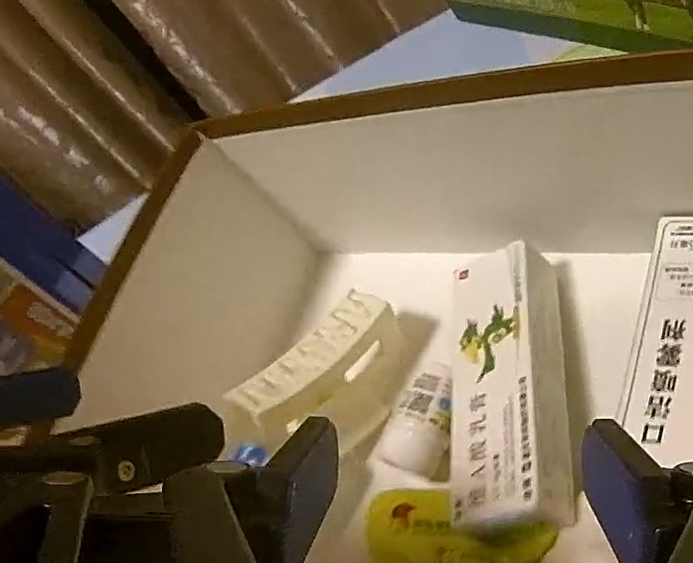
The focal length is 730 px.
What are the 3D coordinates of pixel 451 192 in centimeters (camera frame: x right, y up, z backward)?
(4.8, 4.1, -33.6)

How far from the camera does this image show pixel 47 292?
407 mm

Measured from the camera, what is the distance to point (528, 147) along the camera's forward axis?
0.287m

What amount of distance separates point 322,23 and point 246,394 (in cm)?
126.2

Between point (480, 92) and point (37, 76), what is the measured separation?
139.4 cm

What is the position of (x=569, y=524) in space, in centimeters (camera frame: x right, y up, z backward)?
(7.9, -9.0, -25.4)

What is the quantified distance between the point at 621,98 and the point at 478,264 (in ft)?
0.373

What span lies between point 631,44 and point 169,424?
327 mm

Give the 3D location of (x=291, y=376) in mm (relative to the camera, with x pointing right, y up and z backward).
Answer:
(-25, -42, -330)

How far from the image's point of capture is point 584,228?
1.051 feet

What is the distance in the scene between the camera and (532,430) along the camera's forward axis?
0.265 m

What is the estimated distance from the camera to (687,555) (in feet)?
0.231

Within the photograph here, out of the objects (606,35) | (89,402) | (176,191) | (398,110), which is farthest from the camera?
(606,35)

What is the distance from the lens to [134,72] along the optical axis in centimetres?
150.0

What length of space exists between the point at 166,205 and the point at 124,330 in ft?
0.214

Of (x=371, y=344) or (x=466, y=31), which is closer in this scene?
(x=371, y=344)

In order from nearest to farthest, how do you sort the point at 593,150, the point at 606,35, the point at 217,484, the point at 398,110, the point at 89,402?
the point at 217,484 < the point at 593,150 < the point at 398,110 < the point at 89,402 < the point at 606,35

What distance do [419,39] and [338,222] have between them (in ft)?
0.642

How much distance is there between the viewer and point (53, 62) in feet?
4.677

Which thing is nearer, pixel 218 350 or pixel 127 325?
pixel 127 325

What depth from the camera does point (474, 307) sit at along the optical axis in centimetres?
32.1

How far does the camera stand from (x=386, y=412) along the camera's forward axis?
13.90 inches

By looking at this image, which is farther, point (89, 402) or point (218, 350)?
point (218, 350)
